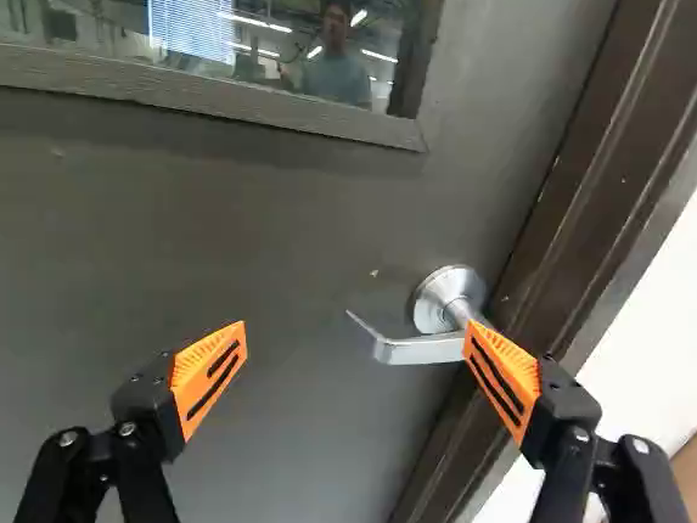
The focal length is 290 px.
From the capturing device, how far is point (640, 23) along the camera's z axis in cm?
20.0

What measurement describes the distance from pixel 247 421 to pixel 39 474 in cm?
24.5

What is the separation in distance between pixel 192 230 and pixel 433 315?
233 millimetres

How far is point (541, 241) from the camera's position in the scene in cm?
27.6

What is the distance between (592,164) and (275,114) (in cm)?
25.4

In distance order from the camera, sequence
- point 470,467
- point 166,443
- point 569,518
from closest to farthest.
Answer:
1. point 569,518
2. point 166,443
3. point 470,467

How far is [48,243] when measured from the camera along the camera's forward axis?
190mm

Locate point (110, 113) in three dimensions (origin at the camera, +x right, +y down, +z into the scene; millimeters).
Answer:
(-143, -88, 171)

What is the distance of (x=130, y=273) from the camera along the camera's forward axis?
0.696ft

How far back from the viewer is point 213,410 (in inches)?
11.38

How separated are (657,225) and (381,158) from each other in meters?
0.22

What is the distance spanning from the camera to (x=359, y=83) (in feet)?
0.68

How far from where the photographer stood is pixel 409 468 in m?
0.44

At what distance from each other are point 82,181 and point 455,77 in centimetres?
26.3

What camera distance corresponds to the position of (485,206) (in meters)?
0.27

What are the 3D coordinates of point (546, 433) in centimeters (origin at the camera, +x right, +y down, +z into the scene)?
(7.6, 6.6, 10.9)

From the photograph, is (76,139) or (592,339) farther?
(592,339)

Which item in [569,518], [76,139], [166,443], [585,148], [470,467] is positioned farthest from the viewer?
[470,467]

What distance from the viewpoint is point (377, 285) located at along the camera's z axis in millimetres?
277

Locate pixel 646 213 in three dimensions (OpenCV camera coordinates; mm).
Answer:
(221, -36, 210)

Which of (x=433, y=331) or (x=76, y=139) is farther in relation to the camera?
(x=433, y=331)

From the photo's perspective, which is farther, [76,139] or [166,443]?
[76,139]

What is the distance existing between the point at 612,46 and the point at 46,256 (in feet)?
1.45
